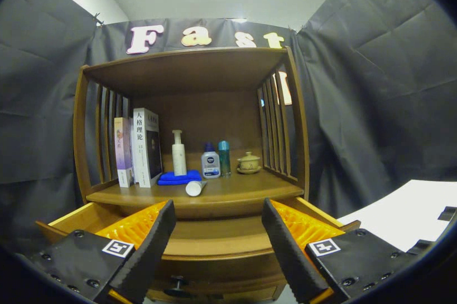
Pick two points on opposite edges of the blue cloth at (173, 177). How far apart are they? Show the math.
Real size ~ 13.0 cm
Opposite edges: (158, 179), (200, 176)
Size in the image = sqrt((200 - 158)**2 + (179 - 176)**2) = 42 px
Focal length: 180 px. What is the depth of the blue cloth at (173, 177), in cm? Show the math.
Distance from the camera = focal length * real size / size in the image = 180 * 13.0 / 42 = 55.7 cm
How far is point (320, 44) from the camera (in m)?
1.138
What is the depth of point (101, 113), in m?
0.465
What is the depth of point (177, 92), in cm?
69.6
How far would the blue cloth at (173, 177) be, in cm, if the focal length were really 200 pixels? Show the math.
Distance from the camera = focal length * real size / size in the image = 200 * 13.0 / 42 = 61.9 cm
